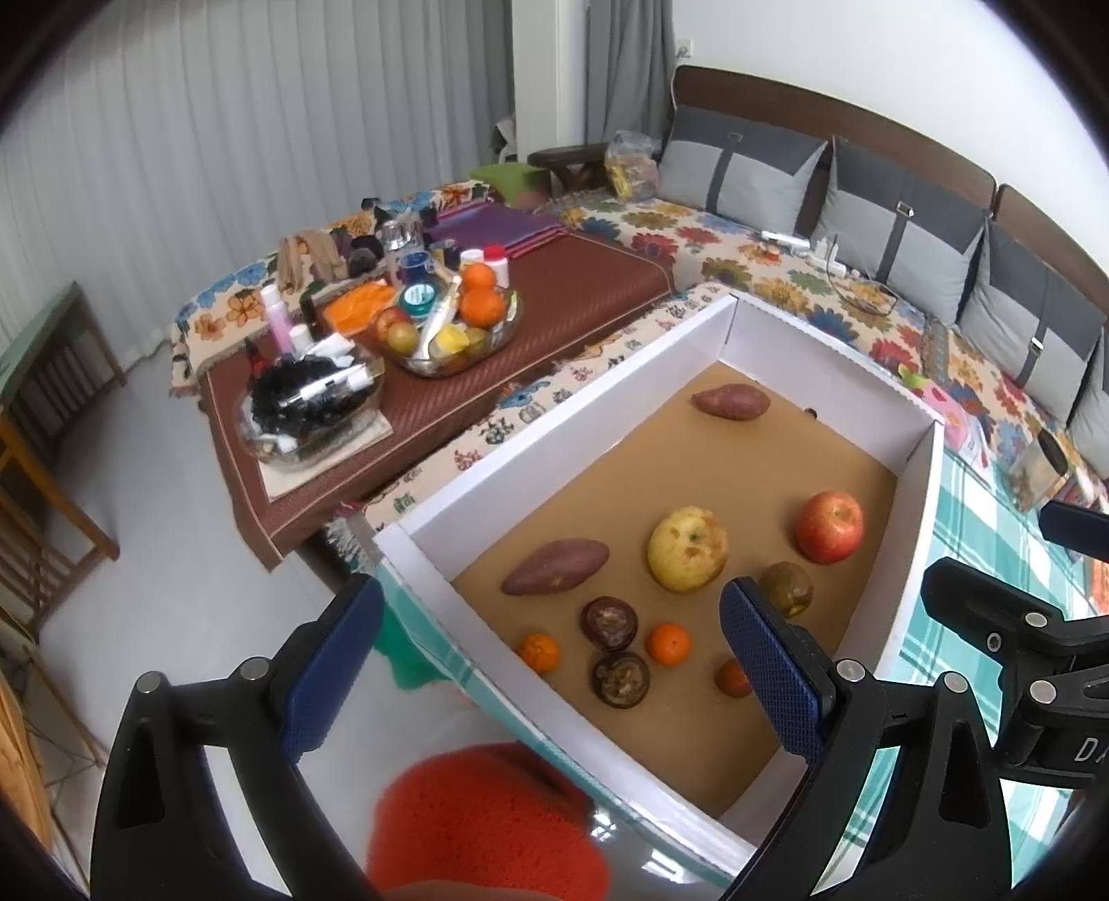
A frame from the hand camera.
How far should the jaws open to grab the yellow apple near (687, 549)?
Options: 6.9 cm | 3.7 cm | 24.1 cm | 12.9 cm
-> 6.9 cm
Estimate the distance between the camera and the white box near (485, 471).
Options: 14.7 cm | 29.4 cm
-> 29.4 cm
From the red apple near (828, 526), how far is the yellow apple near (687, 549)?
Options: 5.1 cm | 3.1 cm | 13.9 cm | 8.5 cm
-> 13.9 cm
